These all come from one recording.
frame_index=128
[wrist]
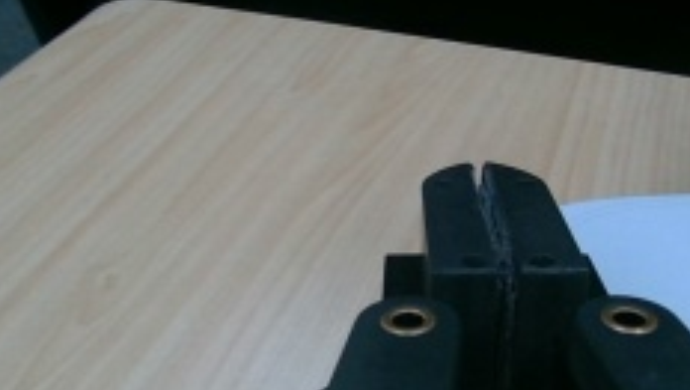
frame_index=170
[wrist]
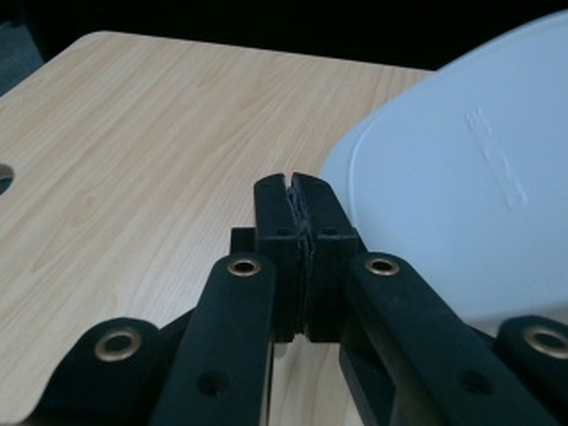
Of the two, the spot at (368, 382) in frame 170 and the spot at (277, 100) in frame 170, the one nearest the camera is the spot at (368, 382) in frame 170.
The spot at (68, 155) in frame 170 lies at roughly 12.1 inches from the camera.
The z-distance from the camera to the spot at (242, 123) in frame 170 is 12.8 inches.
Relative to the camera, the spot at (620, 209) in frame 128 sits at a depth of 5.0 inches.
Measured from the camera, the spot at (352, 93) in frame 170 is 13.7 inches away.
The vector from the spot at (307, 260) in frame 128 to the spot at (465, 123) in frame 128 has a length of 4.8 inches.
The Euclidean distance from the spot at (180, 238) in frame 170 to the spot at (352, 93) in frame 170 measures 8.0 inches.
